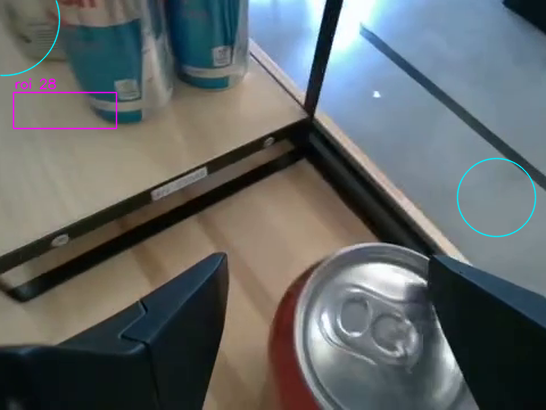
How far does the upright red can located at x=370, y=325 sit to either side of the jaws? right: 0.4in
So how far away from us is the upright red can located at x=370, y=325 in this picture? about 4.5in
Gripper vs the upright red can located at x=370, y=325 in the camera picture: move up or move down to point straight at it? down
